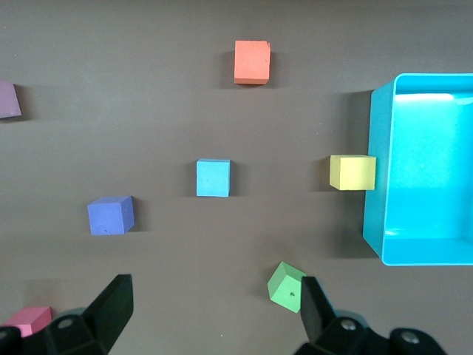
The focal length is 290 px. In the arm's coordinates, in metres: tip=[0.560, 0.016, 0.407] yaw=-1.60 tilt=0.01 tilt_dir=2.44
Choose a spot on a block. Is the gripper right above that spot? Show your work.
Block: at (252, 53)
Going straight down, the gripper lands at: (232, 182)
Error right in the image ~ 0.036 m
Error up in the image ~ 0.227 m
Image right, in the arm's axes = (cos(yaw), sin(yaw)) = (cos(-1.60), sin(-1.60)) = (-0.029, -1.000)
Image up, in the arm's axes = (-sin(yaw), cos(yaw)) = (1.000, -0.029)
Move = error right * image right + error up * image up = 0.036 * (-0.029, -1.000) + 0.227 * (1.000, -0.029) = (0.226, -0.043) m
Target = tip + move = (0.560, 0.016) + (0.226, -0.043) = (0.786, -0.027) m
Distance to move = sqrt(0.226**2 + (-0.043)**2) = 0.230 m
Lined up (within 0.02 m)? 0.230 >= 0.02, so no
